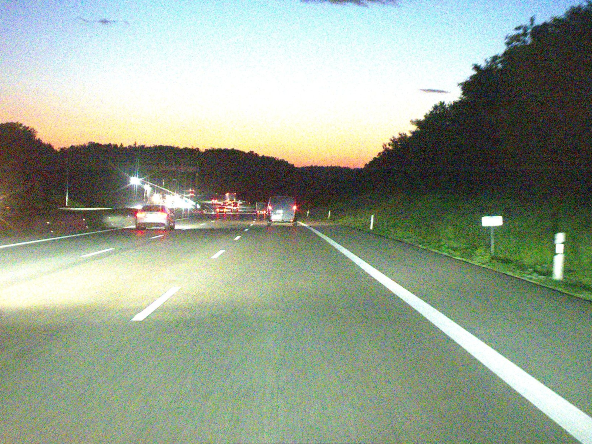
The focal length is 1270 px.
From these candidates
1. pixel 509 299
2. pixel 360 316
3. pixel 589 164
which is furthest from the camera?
pixel 589 164

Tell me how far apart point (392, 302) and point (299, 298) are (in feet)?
4.79

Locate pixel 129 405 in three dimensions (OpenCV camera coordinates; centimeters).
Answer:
(-125, 136, 948)

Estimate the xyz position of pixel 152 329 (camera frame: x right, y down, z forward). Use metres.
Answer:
(-1.70, 1.26, 15.07)

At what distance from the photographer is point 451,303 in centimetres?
1945

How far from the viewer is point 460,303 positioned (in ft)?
63.8

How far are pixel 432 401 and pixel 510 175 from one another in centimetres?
5985

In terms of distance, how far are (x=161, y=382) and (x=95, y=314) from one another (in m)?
6.26

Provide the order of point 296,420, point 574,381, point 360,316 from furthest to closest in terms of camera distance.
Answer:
point 360,316, point 574,381, point 296,420

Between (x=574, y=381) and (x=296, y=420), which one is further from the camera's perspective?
(x=574, y=381)

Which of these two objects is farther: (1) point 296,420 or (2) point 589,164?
(2) point 589,164

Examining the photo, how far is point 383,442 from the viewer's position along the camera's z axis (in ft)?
26.8

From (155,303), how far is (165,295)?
1.77 meters

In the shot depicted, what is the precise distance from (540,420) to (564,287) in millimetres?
15288

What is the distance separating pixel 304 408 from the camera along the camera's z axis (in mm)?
9442

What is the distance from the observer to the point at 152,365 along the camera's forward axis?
38.6 feet

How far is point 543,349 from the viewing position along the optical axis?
1365 cm

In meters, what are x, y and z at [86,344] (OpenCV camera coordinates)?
(-2.21, 1.29, 13.39)

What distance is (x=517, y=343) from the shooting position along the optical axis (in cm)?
1410

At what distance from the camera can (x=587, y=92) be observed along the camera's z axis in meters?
42.0

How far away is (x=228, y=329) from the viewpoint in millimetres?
15259

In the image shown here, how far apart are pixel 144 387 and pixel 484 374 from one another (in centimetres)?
315

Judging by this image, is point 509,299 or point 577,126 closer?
point 509,299
